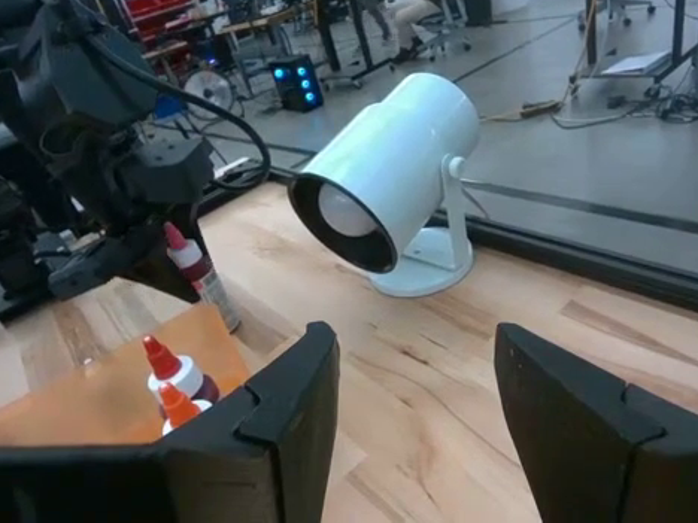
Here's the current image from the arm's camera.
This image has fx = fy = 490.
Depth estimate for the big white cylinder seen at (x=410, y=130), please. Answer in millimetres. Around 379 mm
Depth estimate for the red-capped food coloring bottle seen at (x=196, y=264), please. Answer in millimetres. Around 424 mm
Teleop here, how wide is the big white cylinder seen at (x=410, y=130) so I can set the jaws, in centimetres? Around 9.8 cm
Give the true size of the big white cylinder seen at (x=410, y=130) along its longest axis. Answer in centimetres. Around 17.5 cm
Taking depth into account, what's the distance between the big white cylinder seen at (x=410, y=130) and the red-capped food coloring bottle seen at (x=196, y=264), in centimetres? Around 21.8 cm
